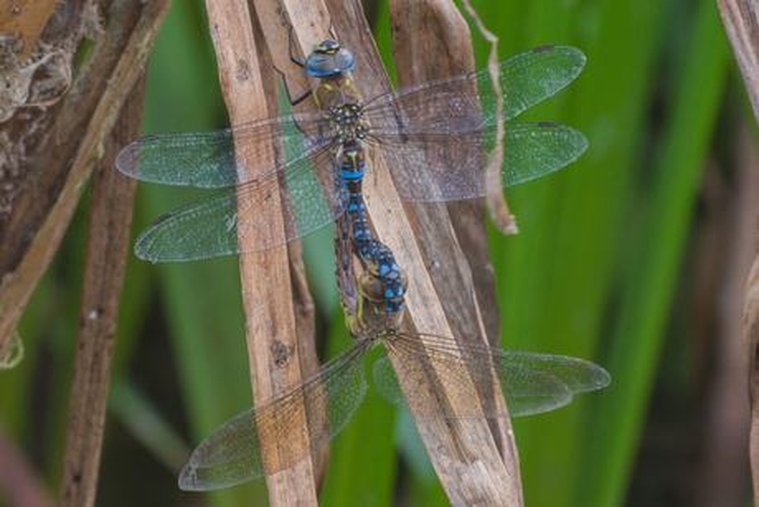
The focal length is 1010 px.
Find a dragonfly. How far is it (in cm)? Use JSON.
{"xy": [340, 149], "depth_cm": 19.0}
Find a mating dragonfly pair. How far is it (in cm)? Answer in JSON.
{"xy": [332, 192], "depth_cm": 18.6}
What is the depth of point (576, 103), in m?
0.215
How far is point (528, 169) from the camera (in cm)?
18.7
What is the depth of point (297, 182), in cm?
18.4
